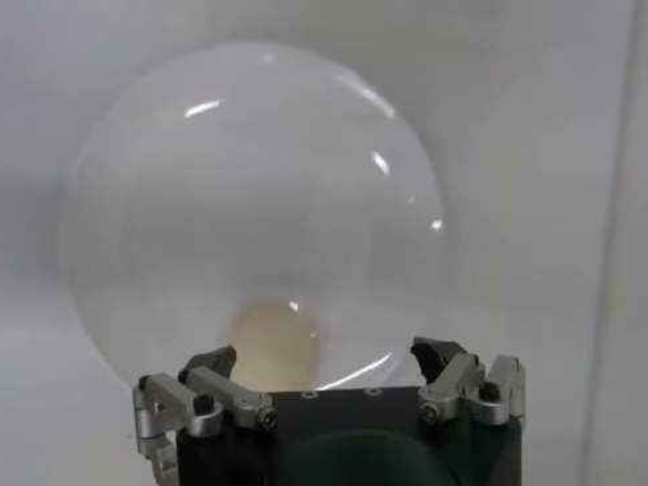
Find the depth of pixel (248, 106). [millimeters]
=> 357 mm.
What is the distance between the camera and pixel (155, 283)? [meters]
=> 0.344 m.
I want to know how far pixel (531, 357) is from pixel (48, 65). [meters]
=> 0.505 m.
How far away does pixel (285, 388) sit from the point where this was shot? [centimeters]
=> 37.7 cm.
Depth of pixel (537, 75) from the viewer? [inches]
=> 17.3 in.
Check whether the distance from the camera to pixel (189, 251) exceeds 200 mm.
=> Yes.
